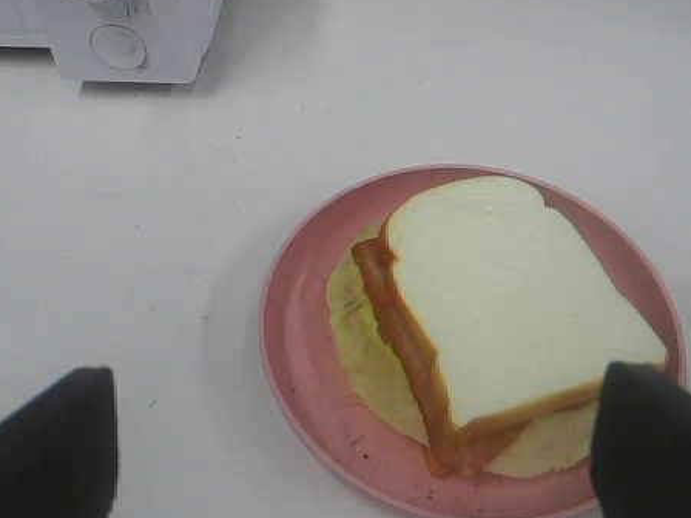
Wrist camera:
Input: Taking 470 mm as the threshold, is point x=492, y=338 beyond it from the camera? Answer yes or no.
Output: no
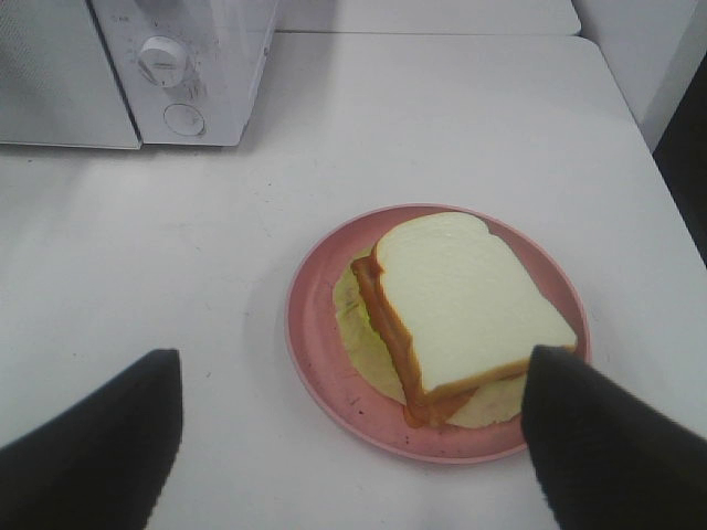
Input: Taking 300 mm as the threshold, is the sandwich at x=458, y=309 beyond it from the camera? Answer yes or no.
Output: yes
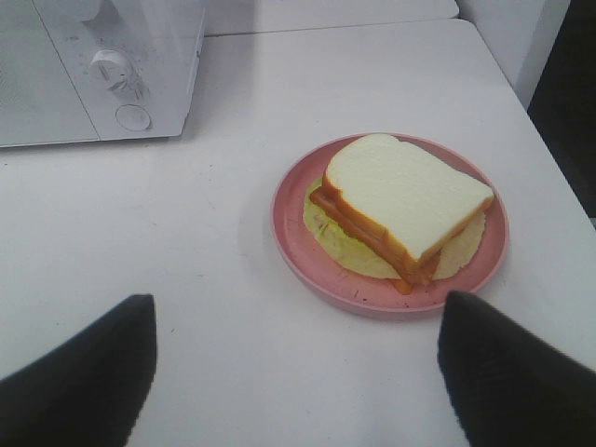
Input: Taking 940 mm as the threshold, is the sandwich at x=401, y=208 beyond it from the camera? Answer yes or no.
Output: no
